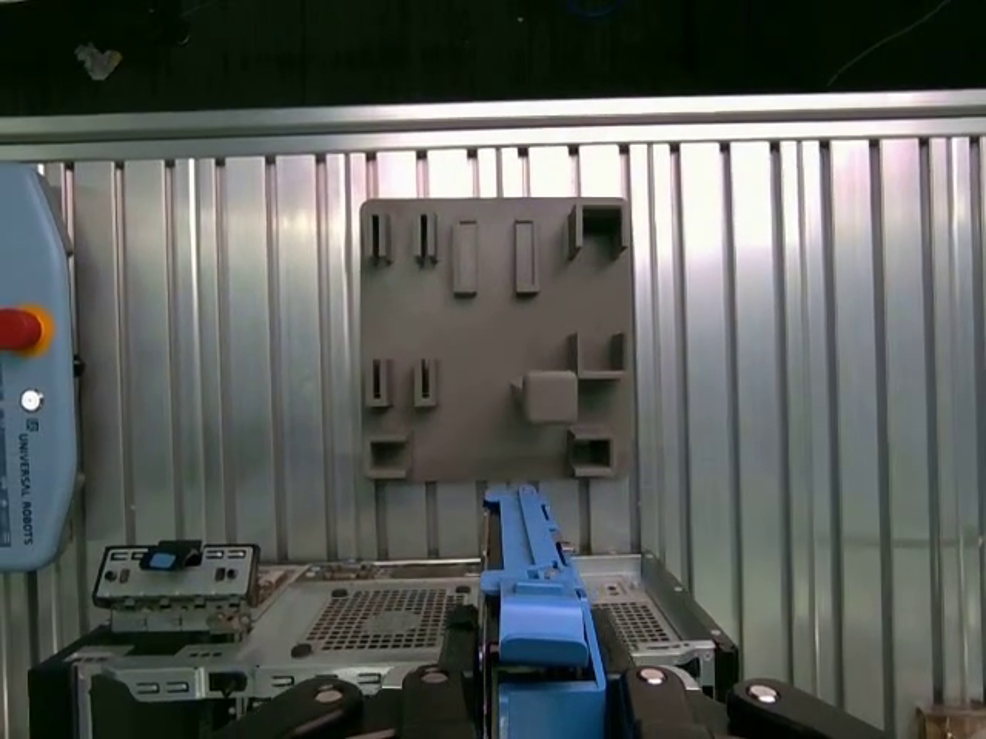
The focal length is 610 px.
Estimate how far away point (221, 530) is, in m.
0.476
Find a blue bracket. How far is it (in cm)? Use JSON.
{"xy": [546, 611], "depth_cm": 12.1}
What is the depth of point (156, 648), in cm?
32.7
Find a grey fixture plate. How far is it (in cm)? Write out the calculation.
Location: (498, 300)
Opposite edges: (495, 200), (499, 479)
Size in the image = √((499 − 495)² + (479 − 200)²) = 279 px
Actual size ≈ 21.4 cm
Depth = focal length × actual size / size in the image = 610 × 21.4 / 279 = 46.8 cm
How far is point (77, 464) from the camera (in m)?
0.441
